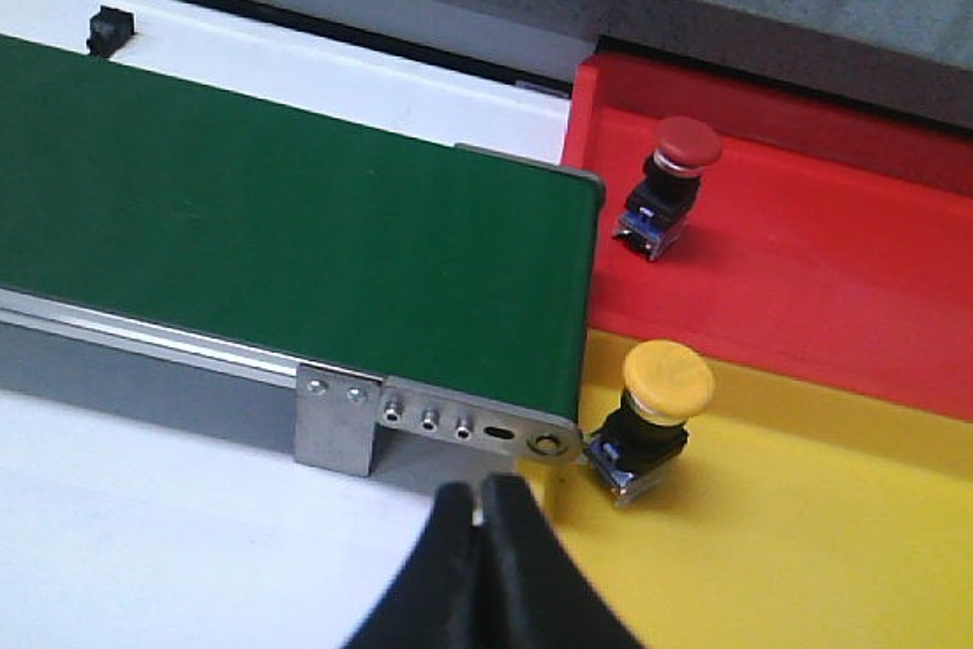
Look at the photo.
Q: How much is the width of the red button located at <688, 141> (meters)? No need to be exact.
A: 0.03m
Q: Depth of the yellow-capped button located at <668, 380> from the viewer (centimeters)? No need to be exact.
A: 35cm
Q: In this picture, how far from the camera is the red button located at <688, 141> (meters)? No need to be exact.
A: 0.46m
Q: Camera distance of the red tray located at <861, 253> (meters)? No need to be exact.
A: 0.54m
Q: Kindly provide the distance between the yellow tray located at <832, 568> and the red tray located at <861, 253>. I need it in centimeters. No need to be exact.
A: 23cm
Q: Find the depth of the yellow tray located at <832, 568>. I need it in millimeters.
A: 390mm
